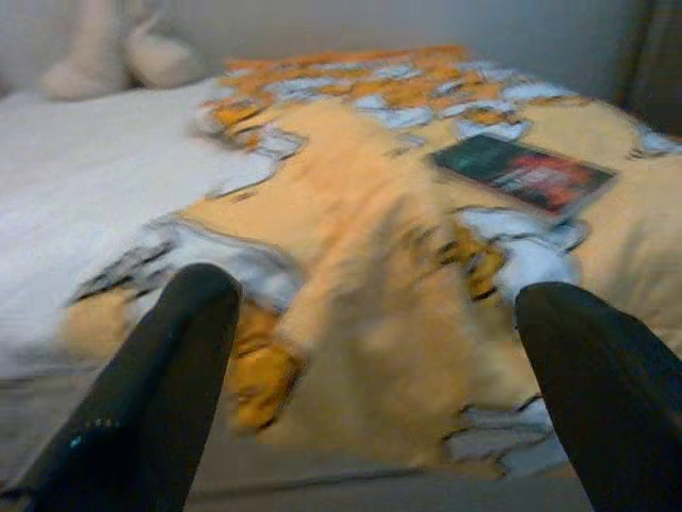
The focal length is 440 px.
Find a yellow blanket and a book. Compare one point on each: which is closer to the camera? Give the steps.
Yellow blanket: pixel (391, 356), depth ≈ 44.4 cm
Book: pixel (552, 184), depth ≈ 51.7 cm
Compare the depths: 44.4 < 51.7
Answer: yellow blanket
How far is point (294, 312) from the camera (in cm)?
41.7
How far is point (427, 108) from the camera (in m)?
0.85
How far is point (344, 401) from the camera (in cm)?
43.9
